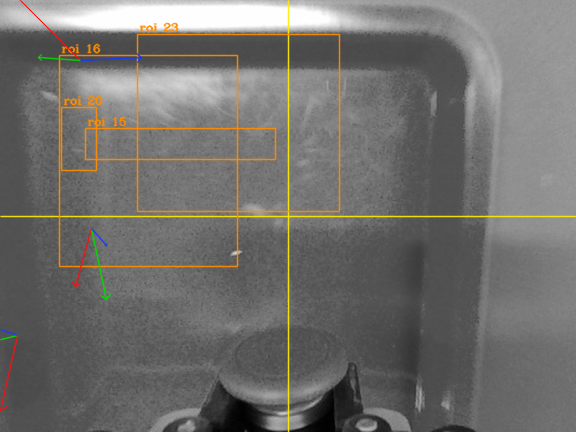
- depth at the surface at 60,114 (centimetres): 26.3
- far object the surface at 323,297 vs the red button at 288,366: surface at 323,297
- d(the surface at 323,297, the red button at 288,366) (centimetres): 12.8
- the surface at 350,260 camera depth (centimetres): 26.6
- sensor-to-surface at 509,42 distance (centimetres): 24.3
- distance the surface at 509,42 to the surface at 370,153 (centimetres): 9.1
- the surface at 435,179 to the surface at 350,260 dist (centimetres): 6.3
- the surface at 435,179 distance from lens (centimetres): 25.1
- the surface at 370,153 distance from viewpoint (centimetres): 25.5
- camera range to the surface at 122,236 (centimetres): 27.2
